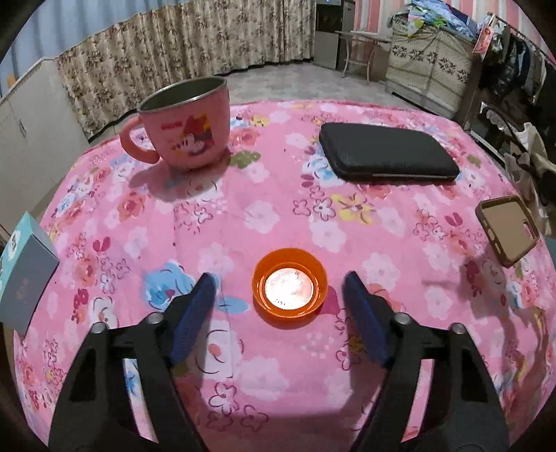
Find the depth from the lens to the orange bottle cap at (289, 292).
4.5 in
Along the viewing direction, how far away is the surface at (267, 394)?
3.2 in
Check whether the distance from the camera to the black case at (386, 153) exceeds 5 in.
yes
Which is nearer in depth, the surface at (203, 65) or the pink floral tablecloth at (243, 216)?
the pink floral tablecloth at (243, 216)
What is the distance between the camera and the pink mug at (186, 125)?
5.3 in
